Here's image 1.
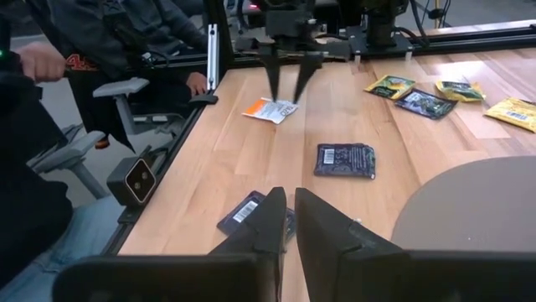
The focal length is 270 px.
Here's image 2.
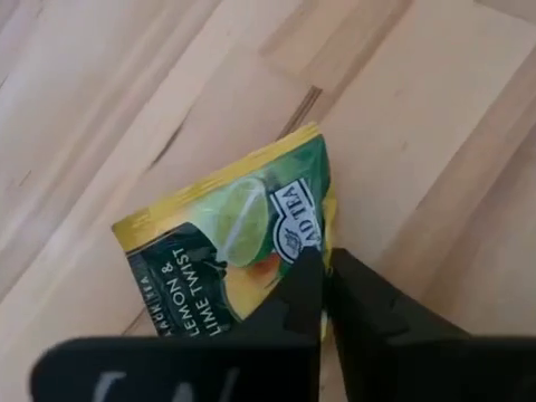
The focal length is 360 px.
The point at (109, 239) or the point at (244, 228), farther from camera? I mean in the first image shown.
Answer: The point at (109, 239)
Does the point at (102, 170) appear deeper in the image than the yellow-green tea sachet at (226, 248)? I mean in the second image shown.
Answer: Yes
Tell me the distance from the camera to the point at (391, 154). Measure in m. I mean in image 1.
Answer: 0.363 meters
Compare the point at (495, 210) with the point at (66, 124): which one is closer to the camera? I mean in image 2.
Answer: The point at (495, 210)
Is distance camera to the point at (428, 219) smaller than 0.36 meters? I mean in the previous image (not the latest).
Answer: Yes
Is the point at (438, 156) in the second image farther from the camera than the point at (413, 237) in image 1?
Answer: No
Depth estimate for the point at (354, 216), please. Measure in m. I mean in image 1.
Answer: 0.295 meters
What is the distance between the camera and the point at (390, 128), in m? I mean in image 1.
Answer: 0.406 meters
